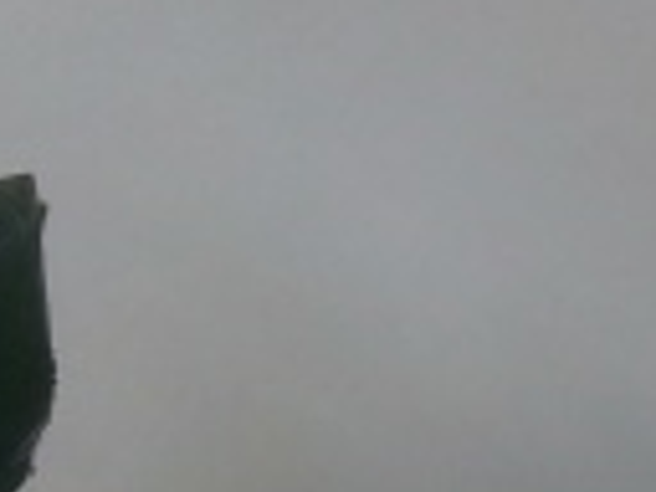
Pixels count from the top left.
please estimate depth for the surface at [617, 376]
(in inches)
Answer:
8.9in.
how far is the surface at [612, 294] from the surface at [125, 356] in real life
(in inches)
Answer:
4.1in.
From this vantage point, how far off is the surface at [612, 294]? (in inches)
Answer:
9.4in.
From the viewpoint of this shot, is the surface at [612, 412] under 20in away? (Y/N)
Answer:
Y.
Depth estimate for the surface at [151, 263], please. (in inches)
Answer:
9.9in.
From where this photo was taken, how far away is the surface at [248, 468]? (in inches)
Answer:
8.6in.
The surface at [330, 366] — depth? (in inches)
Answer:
9.1in.
